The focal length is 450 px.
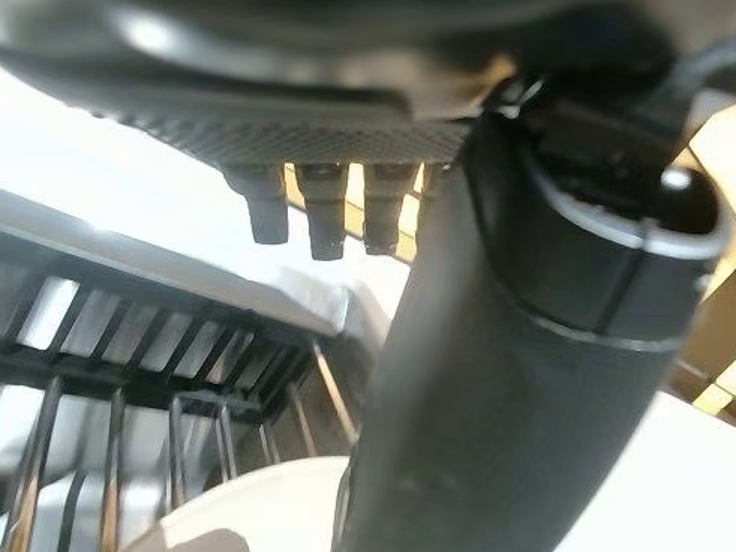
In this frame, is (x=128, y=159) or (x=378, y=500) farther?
(x=128, y=159)

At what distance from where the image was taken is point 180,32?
0.047 meters

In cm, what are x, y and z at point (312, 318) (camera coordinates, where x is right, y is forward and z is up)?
(-3.8, 31.1, -3.0)

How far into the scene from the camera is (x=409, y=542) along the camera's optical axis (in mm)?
77

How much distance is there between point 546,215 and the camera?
0.159 feet

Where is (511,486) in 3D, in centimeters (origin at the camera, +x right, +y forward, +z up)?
(2.1, 6.5, -3.0)

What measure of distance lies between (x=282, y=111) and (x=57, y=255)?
220 millimetres

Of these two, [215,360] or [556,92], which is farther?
[215,360]

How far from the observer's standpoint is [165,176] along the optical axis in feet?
0.930

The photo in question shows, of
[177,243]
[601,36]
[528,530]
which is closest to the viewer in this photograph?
[601,36]

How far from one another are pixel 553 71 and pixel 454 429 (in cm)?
4.6

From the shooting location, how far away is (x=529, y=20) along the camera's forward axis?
0.144ft

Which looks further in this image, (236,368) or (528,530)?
(236,368)

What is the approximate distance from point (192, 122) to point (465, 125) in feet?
0.132

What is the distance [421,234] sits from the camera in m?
0.064

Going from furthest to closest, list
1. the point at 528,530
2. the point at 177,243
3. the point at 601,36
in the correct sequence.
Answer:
the point at 177,243 > the point at 528,530 > the point at 601,36

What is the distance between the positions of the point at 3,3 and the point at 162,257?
9.02 inches

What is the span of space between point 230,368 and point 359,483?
23.7cm

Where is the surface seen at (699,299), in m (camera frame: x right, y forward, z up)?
(0.038, 0.051, -0.003)

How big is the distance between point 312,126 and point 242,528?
0.149m

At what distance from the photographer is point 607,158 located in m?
0.054

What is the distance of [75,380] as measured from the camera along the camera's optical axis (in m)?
0.255

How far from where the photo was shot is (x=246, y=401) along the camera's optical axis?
31.3 cm
